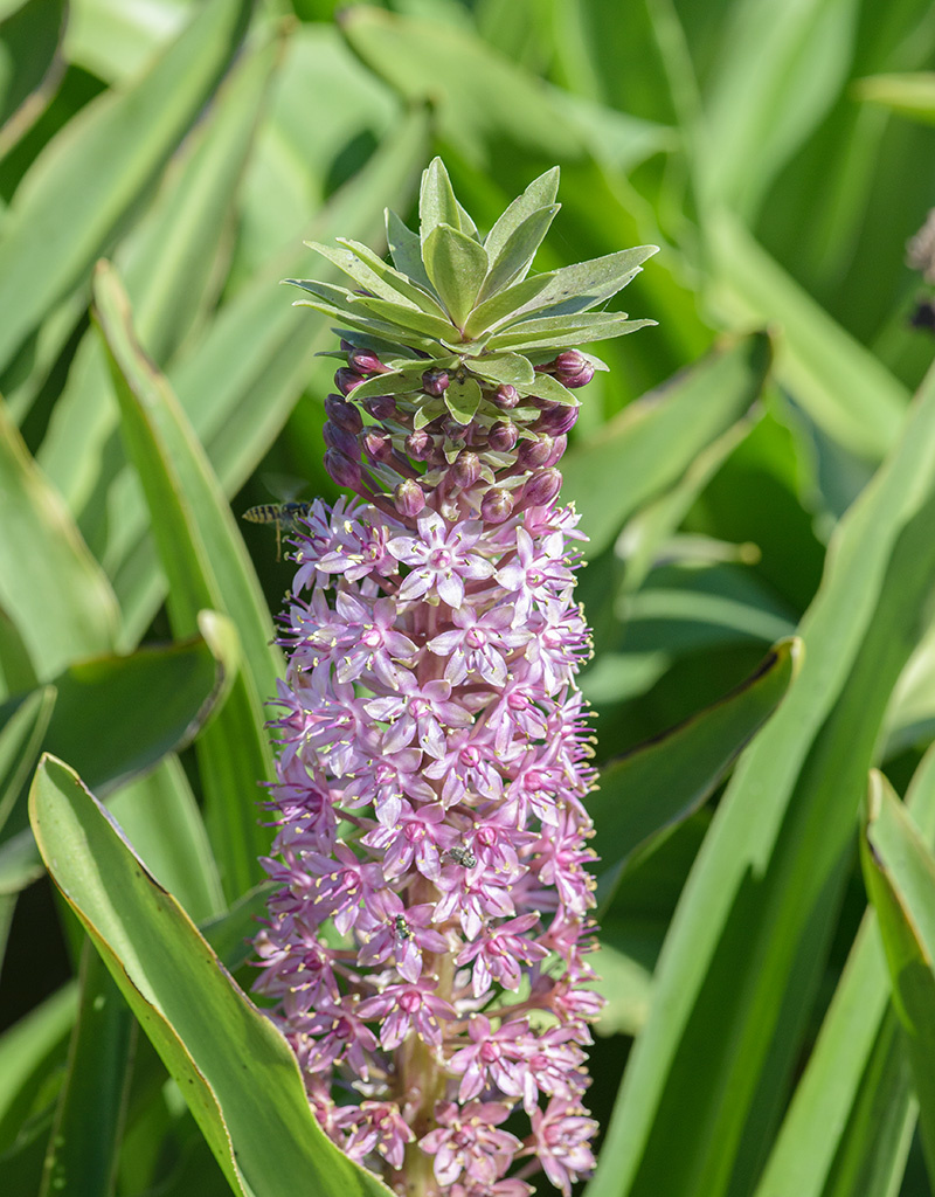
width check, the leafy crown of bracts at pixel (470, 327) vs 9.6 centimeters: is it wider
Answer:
nope
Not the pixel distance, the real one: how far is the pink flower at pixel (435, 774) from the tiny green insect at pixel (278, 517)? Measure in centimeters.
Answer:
8.9 centimeters
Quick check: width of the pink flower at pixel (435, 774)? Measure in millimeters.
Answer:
65 millimeters
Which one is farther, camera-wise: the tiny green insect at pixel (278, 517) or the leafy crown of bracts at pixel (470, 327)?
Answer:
the tiny green insect
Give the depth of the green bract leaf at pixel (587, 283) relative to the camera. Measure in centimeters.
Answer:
32.7 centimeters
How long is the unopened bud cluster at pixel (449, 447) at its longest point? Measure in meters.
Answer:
0.047 meters
